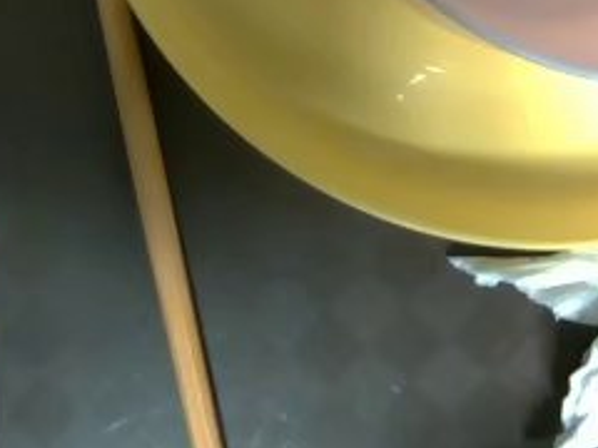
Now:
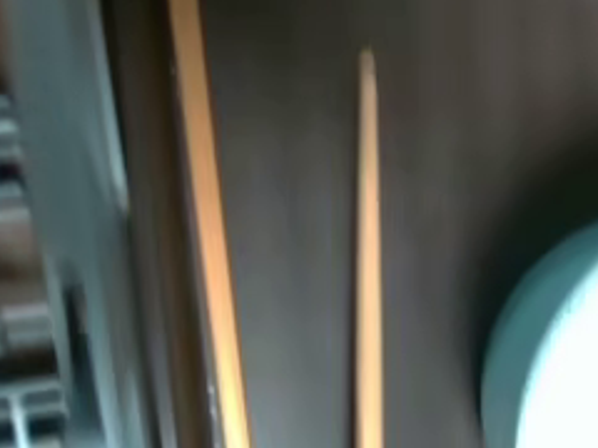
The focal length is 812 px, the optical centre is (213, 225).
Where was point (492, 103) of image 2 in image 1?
[361, 422]
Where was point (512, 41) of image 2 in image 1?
[389, 343]
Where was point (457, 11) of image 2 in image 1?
[315, 305]
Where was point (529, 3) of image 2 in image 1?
[414, 296]
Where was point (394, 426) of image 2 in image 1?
out of view
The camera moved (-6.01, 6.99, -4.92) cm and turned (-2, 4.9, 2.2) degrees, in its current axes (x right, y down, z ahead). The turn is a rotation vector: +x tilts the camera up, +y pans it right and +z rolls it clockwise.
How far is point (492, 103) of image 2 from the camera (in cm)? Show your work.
Match in image 1: (361, 422)
Lens distortion: small
Without the rotation = (361, 422) rotated by (2, -4.9, -2.2) degrees = (296, 386)
Disparity in y = 386 − 103 = 283 px
Pixels from centre = 386 − 225 = 161 px
Depth = (focal length × move down − pixels from centre × move ahead) ÷ disparity = (812 × 6.99 − 161 × (-4.92)) ÷ 283 = (5675.88 − (-792.12)) ÷ 283 = 6468 ÷ 283 = 22.9 cm
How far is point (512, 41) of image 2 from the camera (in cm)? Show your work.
Match in image 1: (389, 343)
Lens distortion: small
Without the rotation = (389, 343) rotated by (2, -4.9, -2.2) degrees = (321, 307)
Disparity in y = 307 − 41 = 266 px
Pixels from centre = 307 − 225 = 82 px
Depth = (focal length × move down − pixels from centre × move ahead) ÷ disparity = (812 × 6.99 − 82 × (-4.92)) ÷ 266 = (5675.88 − (-403.44)) ÷ 266 = 6079.32 ÷ 266 = 22.9 cm
